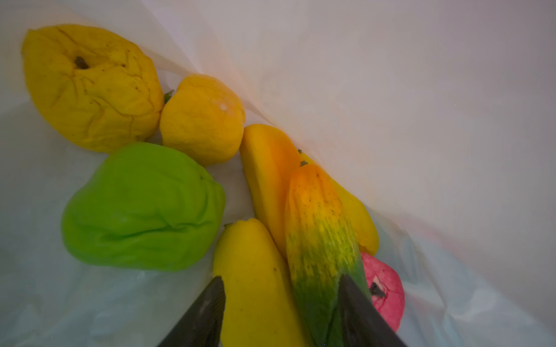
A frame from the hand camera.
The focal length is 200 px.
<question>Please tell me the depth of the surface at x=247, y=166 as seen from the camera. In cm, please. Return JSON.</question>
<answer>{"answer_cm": 19.0}</answer>
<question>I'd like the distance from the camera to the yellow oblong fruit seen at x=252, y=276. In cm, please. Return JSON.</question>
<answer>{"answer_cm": 12.7}</answer>
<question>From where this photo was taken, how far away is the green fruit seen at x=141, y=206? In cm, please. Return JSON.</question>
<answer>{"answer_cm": 10.1}</answer>
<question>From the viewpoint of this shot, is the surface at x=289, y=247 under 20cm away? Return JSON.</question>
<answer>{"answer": true}</answer>
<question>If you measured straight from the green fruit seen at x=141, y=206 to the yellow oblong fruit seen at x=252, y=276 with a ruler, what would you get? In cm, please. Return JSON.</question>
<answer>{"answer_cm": 7.2}</answer>
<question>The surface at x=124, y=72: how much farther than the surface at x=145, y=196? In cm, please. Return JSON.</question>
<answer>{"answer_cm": 2.3}</answer>
